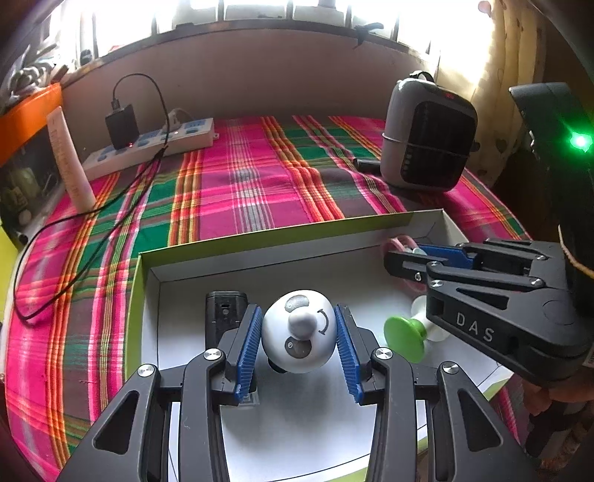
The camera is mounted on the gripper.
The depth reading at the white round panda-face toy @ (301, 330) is 10.0 cm.
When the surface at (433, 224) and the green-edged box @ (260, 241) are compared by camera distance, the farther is the surface at (433, 224).
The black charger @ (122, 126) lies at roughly 23.7 cm from the camera.
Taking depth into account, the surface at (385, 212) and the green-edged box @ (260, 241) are 13.7 cm apart.
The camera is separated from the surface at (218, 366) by 7.2 cm.
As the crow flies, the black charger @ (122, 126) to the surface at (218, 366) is 37.5 cm.
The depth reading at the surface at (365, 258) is 17.3 cm.
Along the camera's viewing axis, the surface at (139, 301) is 11.0 cm out.
